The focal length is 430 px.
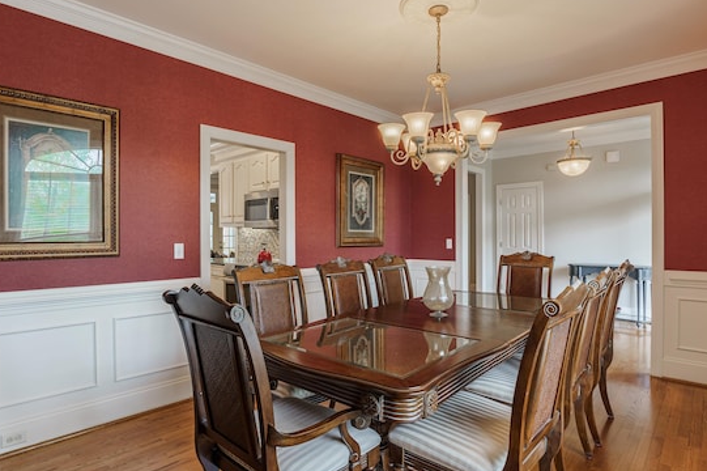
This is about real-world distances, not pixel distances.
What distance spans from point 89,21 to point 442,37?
2.32m

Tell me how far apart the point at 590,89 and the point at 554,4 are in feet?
5.17

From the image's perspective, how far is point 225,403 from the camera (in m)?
1.44

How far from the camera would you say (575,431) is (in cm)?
265

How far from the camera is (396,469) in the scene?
163 cm

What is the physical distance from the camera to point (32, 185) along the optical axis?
249cm

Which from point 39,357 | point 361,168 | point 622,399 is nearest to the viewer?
point 39,357

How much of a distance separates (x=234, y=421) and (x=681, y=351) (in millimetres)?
3742

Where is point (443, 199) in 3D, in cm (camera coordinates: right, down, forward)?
(106, -42, 504)

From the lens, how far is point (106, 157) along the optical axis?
109 inches

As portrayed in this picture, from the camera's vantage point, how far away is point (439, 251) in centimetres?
507

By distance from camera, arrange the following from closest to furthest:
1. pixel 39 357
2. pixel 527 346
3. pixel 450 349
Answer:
pixel 527 346 → pixel 450 349 → pixel 39 357

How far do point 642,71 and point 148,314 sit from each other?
4365 mm

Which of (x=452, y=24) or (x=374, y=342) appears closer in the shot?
(x=374, y=342)

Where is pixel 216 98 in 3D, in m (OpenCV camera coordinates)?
(-1.08, -1.07, 3.38)

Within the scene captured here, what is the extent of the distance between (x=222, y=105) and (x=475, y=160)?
2009 mm

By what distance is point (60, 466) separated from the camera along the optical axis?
2.27 metres

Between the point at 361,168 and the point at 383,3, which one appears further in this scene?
the point at 361,168

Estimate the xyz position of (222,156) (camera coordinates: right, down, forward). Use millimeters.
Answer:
(-1724, -1043, 5676)

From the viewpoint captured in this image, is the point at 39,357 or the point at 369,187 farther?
the point at 369,187

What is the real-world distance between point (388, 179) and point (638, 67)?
2578 mm

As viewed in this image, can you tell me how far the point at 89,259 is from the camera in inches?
107

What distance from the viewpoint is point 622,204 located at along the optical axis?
573cm
